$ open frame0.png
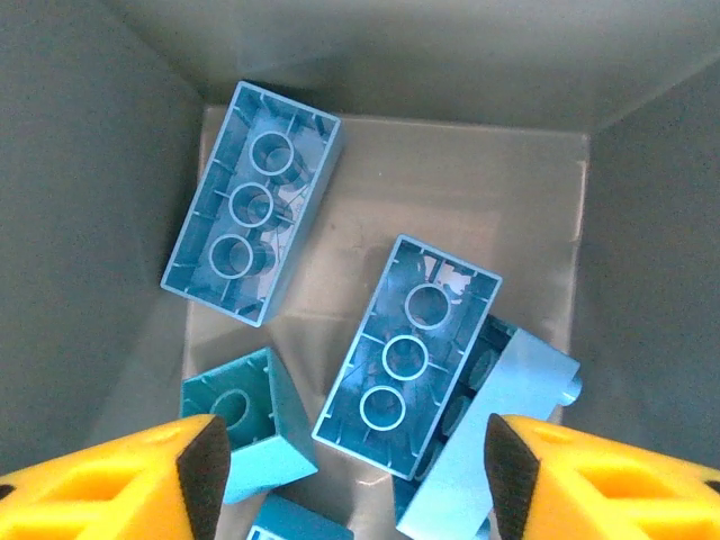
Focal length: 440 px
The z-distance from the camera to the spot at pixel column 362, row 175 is 148 mm.
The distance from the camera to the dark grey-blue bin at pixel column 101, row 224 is 99 mm.
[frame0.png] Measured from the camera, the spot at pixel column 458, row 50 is 98 mm away.
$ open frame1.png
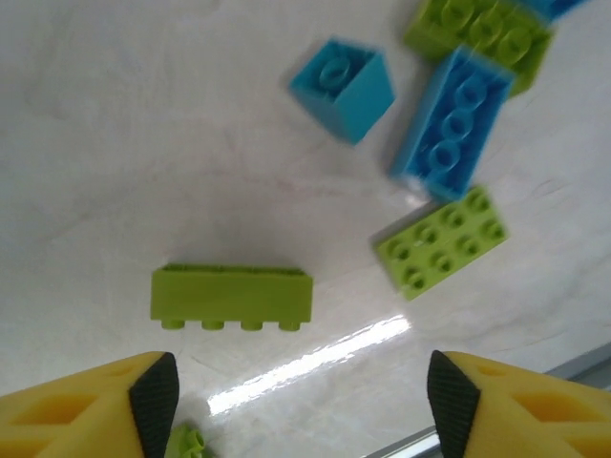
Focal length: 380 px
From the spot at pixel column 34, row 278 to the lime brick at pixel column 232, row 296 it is 94 mm.
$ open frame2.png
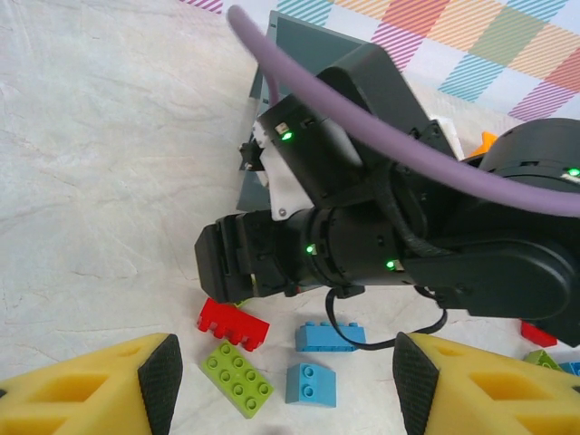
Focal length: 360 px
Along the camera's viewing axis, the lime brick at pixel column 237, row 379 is 313 mm out.
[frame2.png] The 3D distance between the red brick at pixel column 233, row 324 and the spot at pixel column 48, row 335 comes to 158 mm.
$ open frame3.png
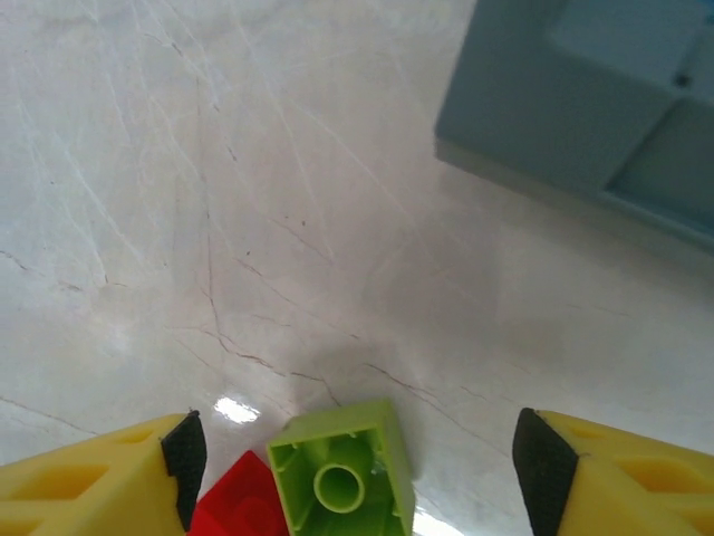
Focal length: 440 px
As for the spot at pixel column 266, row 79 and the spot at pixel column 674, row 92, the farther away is the spot at pixel column 266, row 79.
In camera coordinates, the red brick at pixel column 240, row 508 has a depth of 120 mm.
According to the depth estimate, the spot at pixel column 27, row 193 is 154 mm from the camera.
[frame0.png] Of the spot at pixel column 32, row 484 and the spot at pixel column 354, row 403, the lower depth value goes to the spot at pixel column 32, row 484.
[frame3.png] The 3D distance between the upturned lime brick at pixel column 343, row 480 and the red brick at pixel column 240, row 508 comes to 29 mm.
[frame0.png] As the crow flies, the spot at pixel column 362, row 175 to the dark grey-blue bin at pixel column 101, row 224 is 80 mm.
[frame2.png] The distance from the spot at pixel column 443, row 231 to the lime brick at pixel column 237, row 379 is 236 mm.
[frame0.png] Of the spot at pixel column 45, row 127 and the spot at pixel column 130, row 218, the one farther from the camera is the spot at pixel column 130, row 218.
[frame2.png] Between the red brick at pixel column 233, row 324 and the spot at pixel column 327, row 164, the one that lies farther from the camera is the red brick at pixel column 233, row 324.
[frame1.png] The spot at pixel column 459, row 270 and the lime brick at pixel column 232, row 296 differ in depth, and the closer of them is the lime brick at pixel column 232, row 296.
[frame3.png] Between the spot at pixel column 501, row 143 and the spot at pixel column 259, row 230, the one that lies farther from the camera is the spot at pixel column 259, row 230.
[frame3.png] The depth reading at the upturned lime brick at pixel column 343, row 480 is 122 mm.
